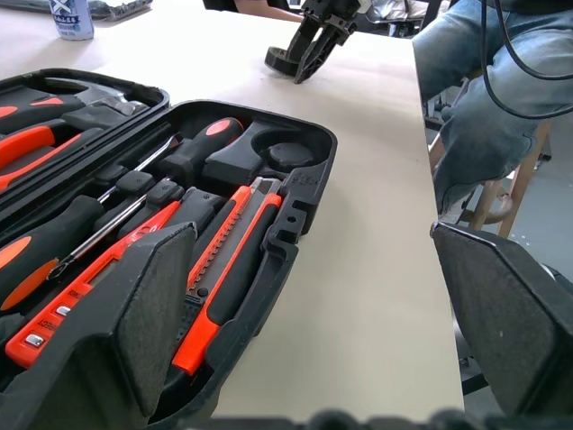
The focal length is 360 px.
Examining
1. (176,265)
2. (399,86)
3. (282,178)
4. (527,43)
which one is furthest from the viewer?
(527,43)

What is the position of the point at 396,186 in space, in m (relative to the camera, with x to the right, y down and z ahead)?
(0.086, -0.023, 0.278)

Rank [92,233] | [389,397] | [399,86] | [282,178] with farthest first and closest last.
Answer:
[399,86] > [282,178] > [92,233] > [389,397]

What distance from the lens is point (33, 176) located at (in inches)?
7.84

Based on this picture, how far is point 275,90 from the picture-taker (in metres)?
0.40

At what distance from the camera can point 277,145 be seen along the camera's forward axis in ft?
0.90

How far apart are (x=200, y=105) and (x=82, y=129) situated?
0.09 metres

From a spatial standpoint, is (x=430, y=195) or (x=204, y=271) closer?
(x=204, y=271)

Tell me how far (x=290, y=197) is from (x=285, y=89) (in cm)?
23.4

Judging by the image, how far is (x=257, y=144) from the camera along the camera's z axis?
271 mm

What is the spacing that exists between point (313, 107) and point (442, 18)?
62.8cm

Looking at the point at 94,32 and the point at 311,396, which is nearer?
the point at 311,396

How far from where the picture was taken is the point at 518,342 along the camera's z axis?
6.6 cm

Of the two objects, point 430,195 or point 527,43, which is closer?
point 430,195

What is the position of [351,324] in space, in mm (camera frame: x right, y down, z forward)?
(33, 55, 177)

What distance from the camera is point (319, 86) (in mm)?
420

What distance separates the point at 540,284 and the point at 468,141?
2.606 ft

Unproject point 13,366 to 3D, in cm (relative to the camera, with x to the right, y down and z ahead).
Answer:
(-10.3, 5.7, 13.2)

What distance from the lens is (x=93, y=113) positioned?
280 mm

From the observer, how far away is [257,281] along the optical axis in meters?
0.17

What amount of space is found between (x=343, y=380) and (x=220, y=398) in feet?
0.17

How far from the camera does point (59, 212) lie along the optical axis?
196mm
